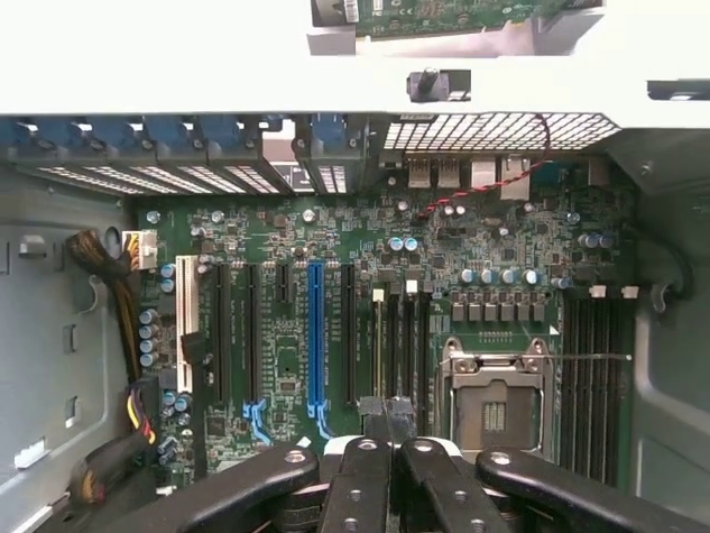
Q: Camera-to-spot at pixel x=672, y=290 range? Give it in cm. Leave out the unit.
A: 25.9
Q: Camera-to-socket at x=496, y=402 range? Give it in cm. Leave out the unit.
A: 28.5
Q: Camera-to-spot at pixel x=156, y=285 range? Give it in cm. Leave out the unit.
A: 28.4
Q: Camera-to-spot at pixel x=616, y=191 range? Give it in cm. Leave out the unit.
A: 28.5
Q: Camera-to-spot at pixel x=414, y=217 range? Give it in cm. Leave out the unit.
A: 28.4
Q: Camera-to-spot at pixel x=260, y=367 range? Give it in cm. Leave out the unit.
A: 28.6
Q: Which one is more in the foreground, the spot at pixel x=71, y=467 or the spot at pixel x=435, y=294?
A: spot at pixel x=71, y=467
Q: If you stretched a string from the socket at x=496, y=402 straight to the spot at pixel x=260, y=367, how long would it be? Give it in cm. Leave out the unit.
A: 15.5
